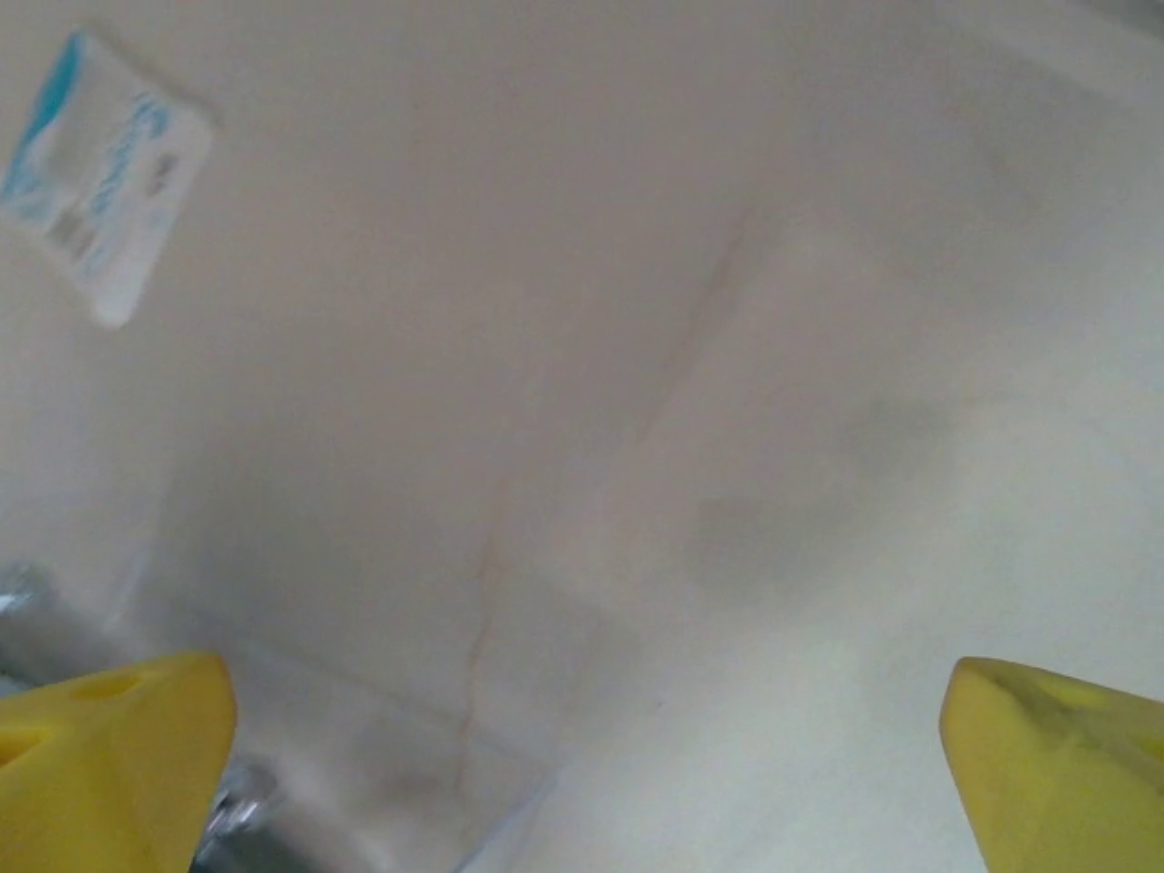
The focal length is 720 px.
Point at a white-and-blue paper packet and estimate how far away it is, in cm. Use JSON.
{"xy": [100, 173], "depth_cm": 30.8}
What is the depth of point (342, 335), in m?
0.260
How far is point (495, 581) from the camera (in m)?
0.235
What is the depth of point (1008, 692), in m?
0.081
